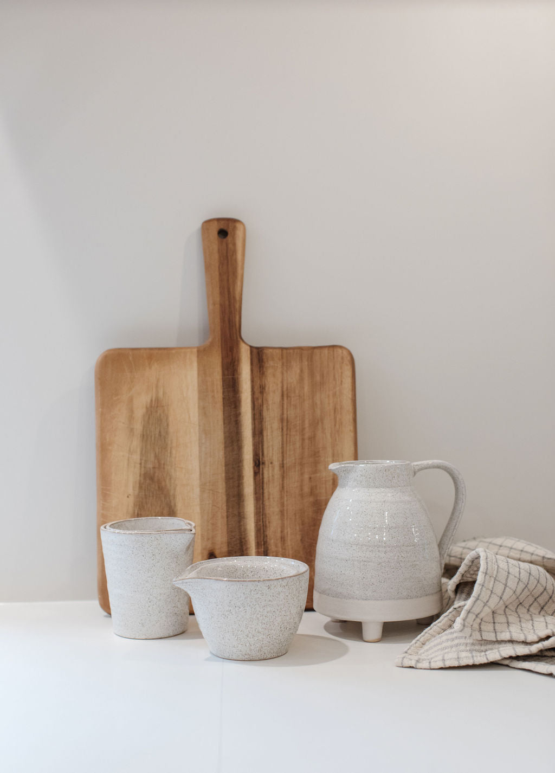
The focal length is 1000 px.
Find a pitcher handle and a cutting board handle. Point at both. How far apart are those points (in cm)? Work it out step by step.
Pitcher handle: pixel (456, 503), depth ≈ 112.2 cm
Cutting board handle: pixel (223, 277), depth ≈ 123.2 cm
Offset in the image plane ≈ 37.5 cm
Depth offset = 123.2 - 112.2 = 11.0 cm
Straight-line distance = √(offset in the image plane² + depth offset²) = √(37.5² + 11.0²) = 39.1 cm
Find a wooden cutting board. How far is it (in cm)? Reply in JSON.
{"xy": [226, 428], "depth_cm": 121.2}
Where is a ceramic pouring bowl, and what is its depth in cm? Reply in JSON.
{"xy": [246, 604], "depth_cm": 97.7}
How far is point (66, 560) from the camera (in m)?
1.25
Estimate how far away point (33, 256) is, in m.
1.26
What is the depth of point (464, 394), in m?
1.29
